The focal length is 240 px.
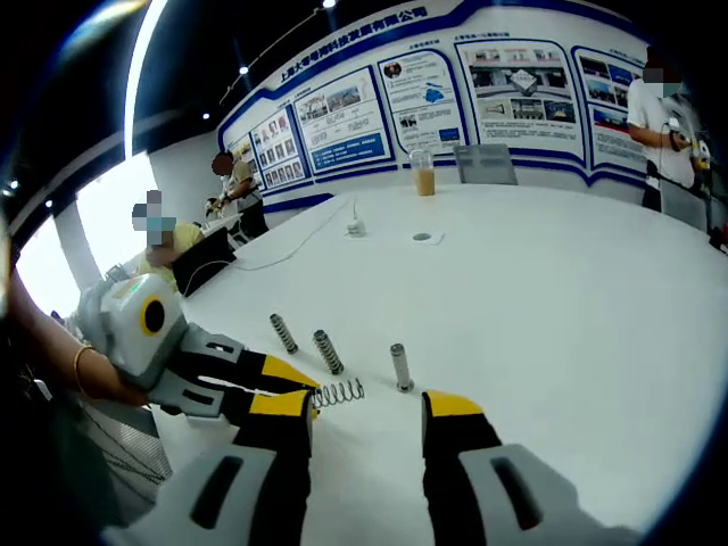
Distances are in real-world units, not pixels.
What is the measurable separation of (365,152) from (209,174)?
341.5 centimetres

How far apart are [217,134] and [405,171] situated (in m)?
4.022

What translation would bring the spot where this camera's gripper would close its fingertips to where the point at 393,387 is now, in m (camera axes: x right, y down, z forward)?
(0.021, 0.043, 0.093)

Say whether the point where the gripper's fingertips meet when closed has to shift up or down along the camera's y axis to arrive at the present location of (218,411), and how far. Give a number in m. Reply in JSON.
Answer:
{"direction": "down", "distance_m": 0.026}

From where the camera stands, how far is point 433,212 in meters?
0.643

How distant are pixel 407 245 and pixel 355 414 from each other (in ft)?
1.190

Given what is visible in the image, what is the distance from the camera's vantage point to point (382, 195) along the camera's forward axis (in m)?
0.986

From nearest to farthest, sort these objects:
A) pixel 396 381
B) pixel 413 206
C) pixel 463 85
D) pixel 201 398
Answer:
pixel 201 398 → pixel 396 381 → pixel 413 206 → pixel 463 85

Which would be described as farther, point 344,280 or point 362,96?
point 362,96

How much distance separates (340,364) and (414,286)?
16.9 centimetres

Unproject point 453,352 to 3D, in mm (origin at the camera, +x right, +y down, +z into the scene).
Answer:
(91, 76, 236)

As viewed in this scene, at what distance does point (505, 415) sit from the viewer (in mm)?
157

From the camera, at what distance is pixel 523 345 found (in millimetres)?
213

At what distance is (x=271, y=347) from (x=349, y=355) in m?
0.121

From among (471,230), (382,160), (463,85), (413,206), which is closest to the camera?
(471,230)

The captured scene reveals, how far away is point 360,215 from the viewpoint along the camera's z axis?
0.763 metres

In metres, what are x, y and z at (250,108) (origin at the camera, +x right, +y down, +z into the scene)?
(-1.798, -2.647, 2.637)

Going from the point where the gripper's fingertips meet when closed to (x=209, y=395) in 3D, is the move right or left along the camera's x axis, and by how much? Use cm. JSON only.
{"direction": "left", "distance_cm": 11.5}

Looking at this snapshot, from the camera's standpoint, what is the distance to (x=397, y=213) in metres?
0.699

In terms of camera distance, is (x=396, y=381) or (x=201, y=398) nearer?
(x=201, y=398)

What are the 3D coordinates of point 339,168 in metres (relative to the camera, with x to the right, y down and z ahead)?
(-0.334, -1.316, 2.583)

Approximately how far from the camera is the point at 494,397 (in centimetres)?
17.7

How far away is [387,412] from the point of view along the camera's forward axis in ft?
0.641

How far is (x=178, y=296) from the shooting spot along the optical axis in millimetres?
596

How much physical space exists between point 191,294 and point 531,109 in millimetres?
2361

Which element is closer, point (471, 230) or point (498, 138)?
point (471, 230)

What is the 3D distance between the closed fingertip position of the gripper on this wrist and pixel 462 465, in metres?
0.080
